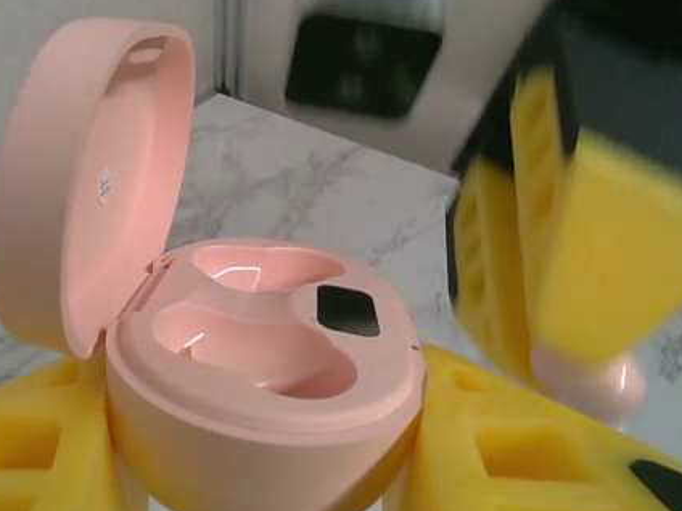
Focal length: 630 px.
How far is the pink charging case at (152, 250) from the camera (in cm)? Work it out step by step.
True size ≈ 5.6 cm
Endpoints: (23, 90), (361, 509)
Size in the image = √((361 - 23)² + (509 - 90)²) = 538 px
Distance = focal length · true size / size in the image = 630 · 5.6 / 538 = 6.6 cm
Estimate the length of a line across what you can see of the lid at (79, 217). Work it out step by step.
True size ≈ 3.6 cm
Endpoints: (50, 347), (123, 21)
Size in the image = √((123 - 50)² + (347 - 21)²) = 334 px
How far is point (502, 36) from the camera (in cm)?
17.7
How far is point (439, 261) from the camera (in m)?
0.618
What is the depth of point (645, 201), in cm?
10.9
